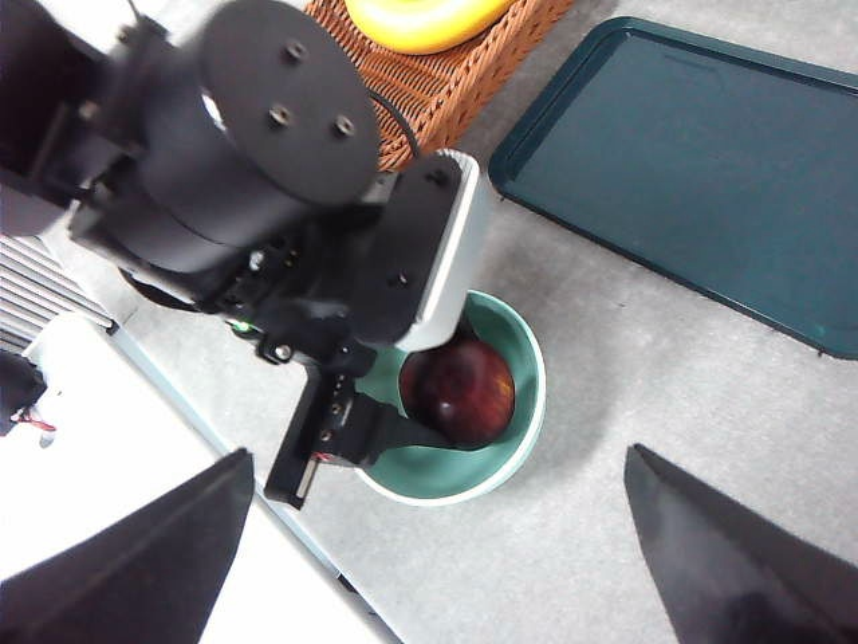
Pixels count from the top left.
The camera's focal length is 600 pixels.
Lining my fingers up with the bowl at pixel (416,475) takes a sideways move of 1.4 cm to the left.
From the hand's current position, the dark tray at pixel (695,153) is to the right.
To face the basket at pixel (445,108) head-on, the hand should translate 0.4 cm to the right and 5.8 cm up.
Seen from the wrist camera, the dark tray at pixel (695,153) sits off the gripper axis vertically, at 3.2 cm up.
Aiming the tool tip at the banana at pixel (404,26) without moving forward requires 2.7 cm to the left and 11.3 cm up.
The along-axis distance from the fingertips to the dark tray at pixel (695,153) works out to 29.0 cm.
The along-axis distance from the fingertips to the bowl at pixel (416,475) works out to 17.6 cm.
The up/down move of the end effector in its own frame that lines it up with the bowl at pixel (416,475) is 12.8 cm down.
